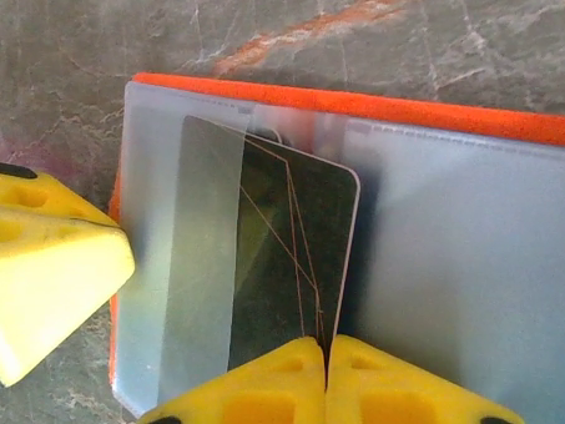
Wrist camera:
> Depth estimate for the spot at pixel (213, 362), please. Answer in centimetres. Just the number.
12
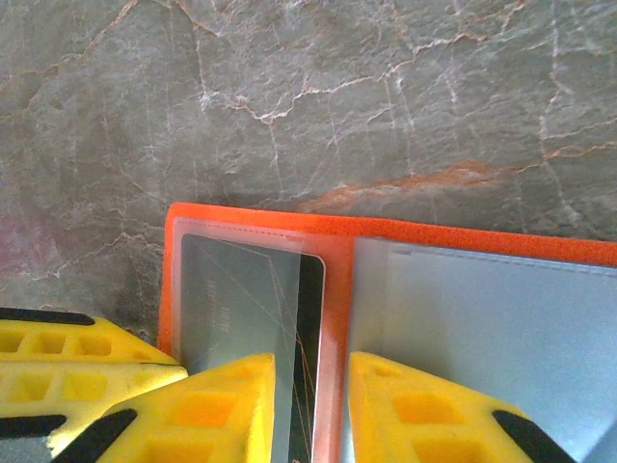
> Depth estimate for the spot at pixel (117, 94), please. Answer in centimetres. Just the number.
14
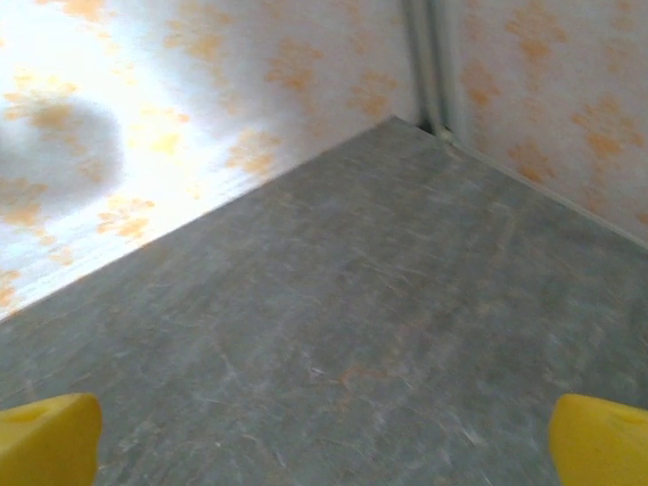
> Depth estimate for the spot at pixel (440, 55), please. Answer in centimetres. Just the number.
45
